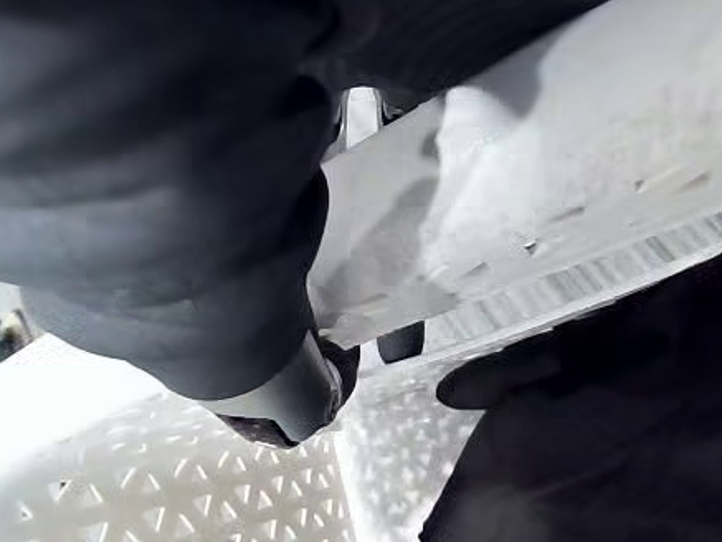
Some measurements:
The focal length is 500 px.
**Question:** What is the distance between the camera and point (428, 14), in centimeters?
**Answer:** 6 centimeters

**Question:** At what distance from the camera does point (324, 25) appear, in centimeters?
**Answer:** 5 centimeters

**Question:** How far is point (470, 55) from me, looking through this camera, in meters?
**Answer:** 0.07 meters

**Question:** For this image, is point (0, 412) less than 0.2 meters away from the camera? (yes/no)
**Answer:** Yes

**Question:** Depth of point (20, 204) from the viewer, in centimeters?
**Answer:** 5 centimeters

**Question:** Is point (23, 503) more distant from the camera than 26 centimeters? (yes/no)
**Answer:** No

